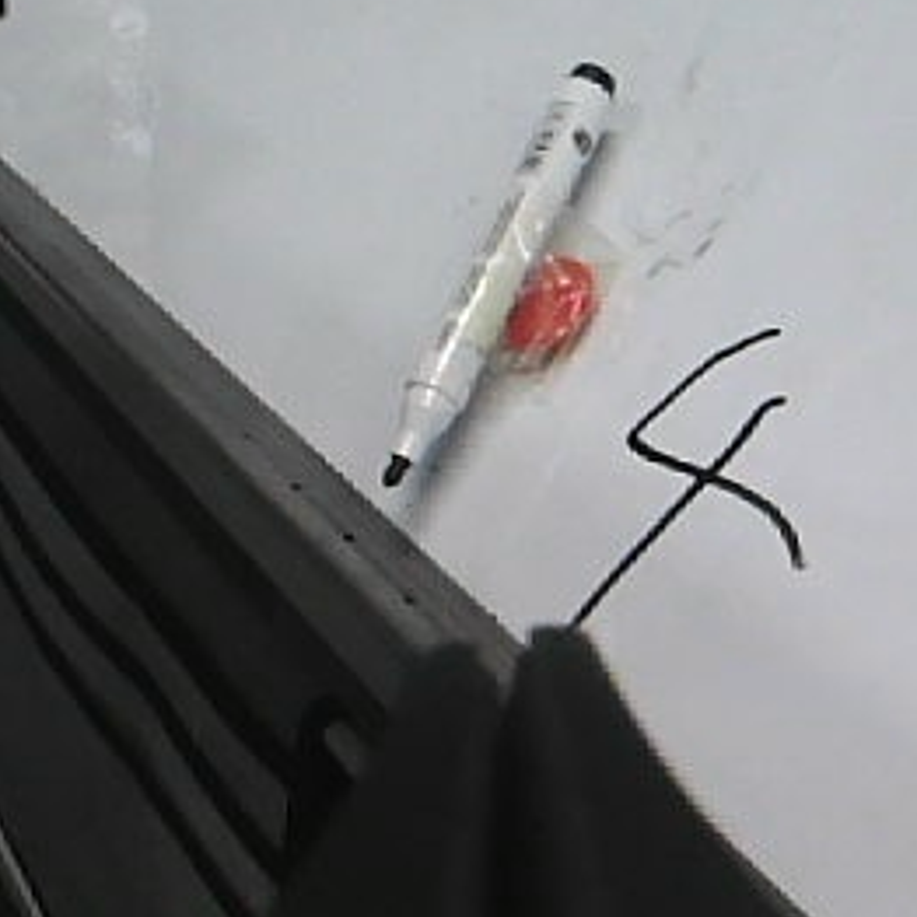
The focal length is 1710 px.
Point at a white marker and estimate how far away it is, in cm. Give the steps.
Pixel: (572, 127)
Opposite edges: (391, 483), (600, 71)
Size in pixels = sqrt((600 - 391)**2 + (483 - 71)**2) = 462 px
Physical size ~ 12.7 cm
Distance = focal length * physical size / size in pixels = 1710 * 12.7 / 462 = 47.0 cm
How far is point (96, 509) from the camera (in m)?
0.675
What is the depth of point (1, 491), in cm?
80.6
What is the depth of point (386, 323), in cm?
48.0
